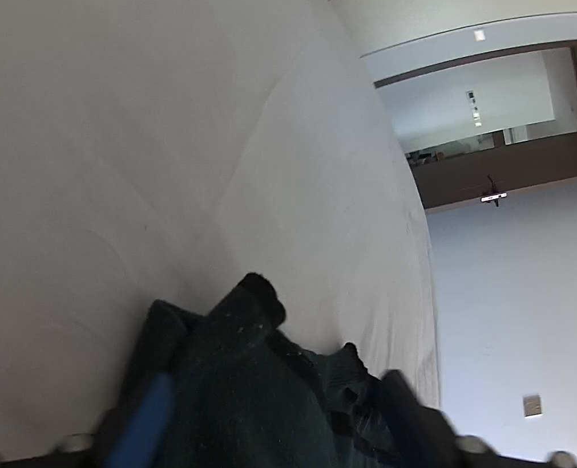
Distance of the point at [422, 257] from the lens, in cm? 95.0 centimetres from the camera.
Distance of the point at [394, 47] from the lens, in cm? 214.1 centimetres from the camera.
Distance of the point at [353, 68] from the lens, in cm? 80.7 centimetres from the camera.
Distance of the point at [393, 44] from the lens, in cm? 211.0 centimetres from the camera.
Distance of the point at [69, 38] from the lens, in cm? 12.7 centimetres from the camera.
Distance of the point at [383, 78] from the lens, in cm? 258.6 centimetres from the camera.
